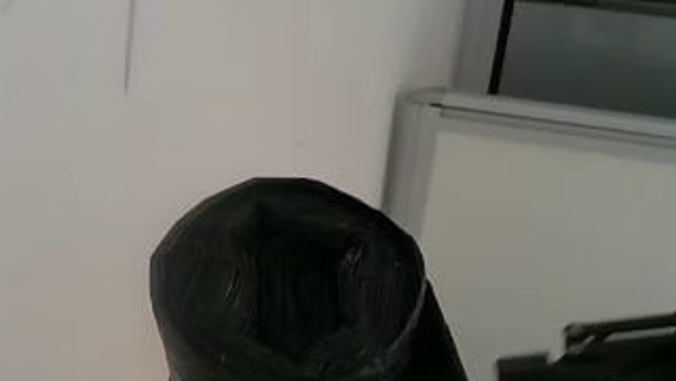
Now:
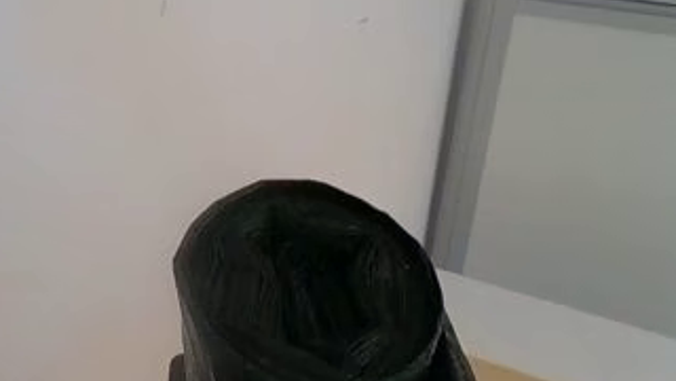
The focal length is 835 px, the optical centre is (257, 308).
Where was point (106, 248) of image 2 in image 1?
[64, 365]
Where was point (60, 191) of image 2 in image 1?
[23, 316]
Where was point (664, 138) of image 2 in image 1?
[577, 243]
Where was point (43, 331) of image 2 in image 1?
out of view
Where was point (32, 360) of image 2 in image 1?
out of view
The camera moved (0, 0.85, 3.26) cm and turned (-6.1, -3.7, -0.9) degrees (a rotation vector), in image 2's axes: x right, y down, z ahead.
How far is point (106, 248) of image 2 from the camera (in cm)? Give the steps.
In image 1: (64, 365)
Lens distortion: small
Corrected for the turn = (64, 365) rotated by (6.1, 3.7, 0.9) degrees = (120, 273)
Shift in y = 273 − 248 = 25 px
Pixels from centre = 273 − 308 = -35 px
Depth = (focal length × move down − pixels from centre × move ahead) ÷ shift = (835 × 0.85 − (-35) × 3.26) ÷ 25 = (709.75 − (-114.1)) ÷ 25 = 823.85 ÷ 25 = 33.0 cm
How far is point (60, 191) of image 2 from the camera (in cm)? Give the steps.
In image 1: (23, 316)
Lens distortion: small
Corrected for the turn = (23, 316) rotated by (6.1, 3.7, 0.9) degrees = (80, 224)
Shift in y = 224 − 191 = 33 px
Pixels from centre = 224 − 308 = -84 px
Depth = (focal length × move down − pixels from centre × move ahead) ÷ shift = (835 × 0.85 − (-84) × 3.26) ÷ 33 = (709.75 − (-273.84)) ÷ 33 = 983.59 ÷ 33 = 29.8 cm
